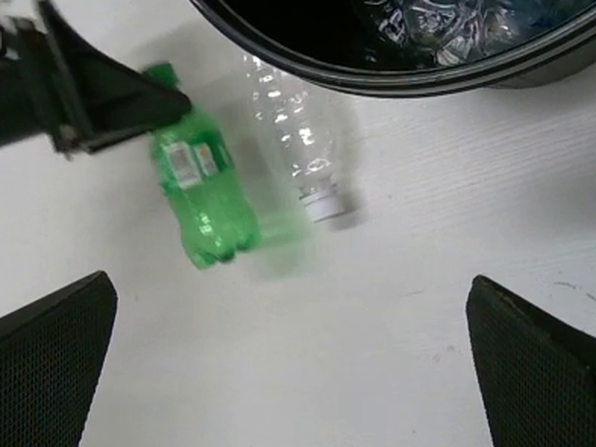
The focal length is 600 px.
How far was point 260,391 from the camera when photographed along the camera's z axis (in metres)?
0.571

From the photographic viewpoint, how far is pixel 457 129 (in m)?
0.455

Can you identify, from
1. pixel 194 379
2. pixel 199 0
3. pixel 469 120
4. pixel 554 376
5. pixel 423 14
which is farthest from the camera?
pixel 194 379

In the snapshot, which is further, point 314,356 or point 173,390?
point 173,390

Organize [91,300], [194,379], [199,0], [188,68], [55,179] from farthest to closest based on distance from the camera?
[55,179]
[194,379]
[188,68]
[199,0]
[91,300]

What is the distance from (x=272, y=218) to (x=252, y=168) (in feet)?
0.162

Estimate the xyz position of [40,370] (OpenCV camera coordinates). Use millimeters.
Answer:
(-48, 27, 112)

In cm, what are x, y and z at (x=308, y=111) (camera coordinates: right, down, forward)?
(0.9, -9.7, 51.2)

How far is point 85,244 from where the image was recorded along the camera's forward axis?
657 millimetres

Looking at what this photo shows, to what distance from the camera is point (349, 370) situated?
1.713 feet

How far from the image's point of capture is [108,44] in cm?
61.0

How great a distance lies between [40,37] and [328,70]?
0.267 meters

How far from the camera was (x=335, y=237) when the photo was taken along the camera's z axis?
514 millimetres

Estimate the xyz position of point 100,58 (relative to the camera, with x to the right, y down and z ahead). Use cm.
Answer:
(-13.6, -11.4, 41.1)

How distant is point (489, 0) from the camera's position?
23.6 centimetres

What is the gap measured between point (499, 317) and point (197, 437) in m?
0.549

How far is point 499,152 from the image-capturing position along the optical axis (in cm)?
44.2

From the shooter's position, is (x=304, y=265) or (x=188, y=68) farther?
(x=188, y=68)

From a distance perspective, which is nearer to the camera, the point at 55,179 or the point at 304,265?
the point at 304,265

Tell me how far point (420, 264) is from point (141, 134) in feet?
0.788

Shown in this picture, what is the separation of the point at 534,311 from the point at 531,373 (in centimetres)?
1.6

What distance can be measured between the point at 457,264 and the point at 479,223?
3.7cm

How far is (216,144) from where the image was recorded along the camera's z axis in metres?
0.455
